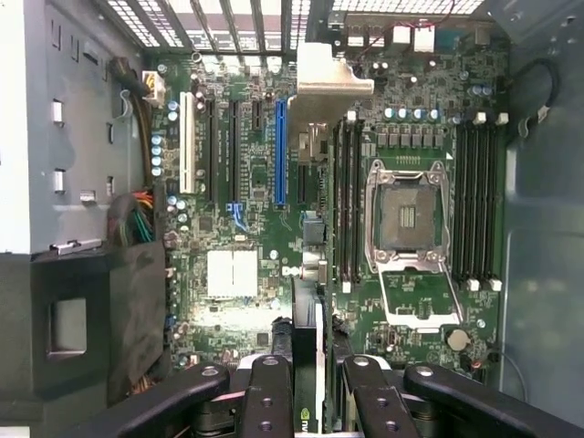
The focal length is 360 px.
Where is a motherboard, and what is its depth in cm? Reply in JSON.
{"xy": [402, 180], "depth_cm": 32.4}
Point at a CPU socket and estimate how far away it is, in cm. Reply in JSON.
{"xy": [406, 201], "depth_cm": 32.5}
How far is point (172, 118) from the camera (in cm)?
31.0
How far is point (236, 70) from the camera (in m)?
0.32
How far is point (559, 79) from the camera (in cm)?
26.5
